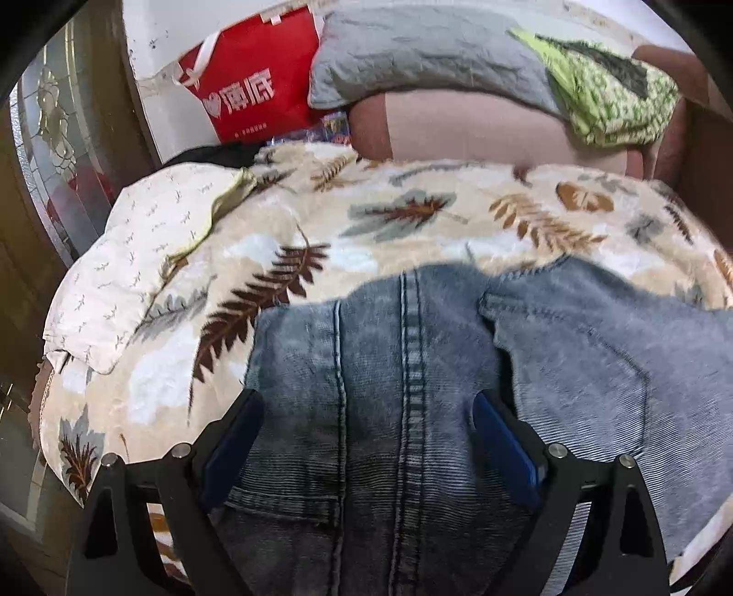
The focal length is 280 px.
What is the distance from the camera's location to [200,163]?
1.405 ft

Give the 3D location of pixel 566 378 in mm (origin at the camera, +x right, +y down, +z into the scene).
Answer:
(105, 33, 118)

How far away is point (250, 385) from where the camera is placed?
151 millimetres

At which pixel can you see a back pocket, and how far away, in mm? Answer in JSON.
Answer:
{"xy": [573, 358], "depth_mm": 131}

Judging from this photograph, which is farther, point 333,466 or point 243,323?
point 243,323

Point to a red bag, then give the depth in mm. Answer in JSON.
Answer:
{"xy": [257, 87], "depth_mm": 421}

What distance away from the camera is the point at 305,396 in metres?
0.13

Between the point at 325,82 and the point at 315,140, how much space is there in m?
0.15

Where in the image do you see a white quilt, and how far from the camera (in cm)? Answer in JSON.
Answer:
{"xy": [138, 239], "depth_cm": 31.2}

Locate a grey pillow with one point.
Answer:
[426, 51]

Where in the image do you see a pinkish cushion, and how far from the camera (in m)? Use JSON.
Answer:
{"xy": [481, 133], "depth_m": 0.474}

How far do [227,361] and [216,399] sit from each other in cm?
3.0

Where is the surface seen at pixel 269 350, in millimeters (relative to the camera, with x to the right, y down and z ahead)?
(-57, 21, 159)

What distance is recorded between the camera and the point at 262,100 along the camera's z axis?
1.488 ft

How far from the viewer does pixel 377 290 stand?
15.6cm

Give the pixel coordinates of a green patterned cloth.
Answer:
[605, 92]

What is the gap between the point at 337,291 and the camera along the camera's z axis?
0.23 meters

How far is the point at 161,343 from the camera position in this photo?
211mm

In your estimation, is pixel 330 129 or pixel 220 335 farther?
pixel 330 129

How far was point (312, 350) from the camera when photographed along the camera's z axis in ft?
0.47

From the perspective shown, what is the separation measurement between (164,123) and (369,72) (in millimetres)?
891

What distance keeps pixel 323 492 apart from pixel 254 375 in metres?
0.08

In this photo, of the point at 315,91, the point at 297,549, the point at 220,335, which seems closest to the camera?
the point at 297,549
